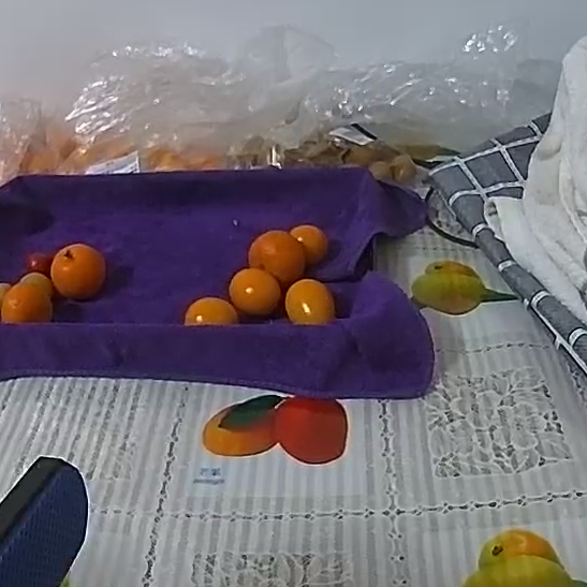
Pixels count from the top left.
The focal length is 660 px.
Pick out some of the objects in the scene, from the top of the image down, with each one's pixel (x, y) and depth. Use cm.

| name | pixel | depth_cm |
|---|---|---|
| orange fruit | [276, 252] | 45.3 |
| orange fruit | [77, 272] | 44.6 |
| orange fruit | [255, 292] | 43.3 |
| orange fruit | [309, 302] | 42.1 |
| orange fruit | [207, 310] | 41.4 |
| orange fruit | [309, 430] | 36.9 |

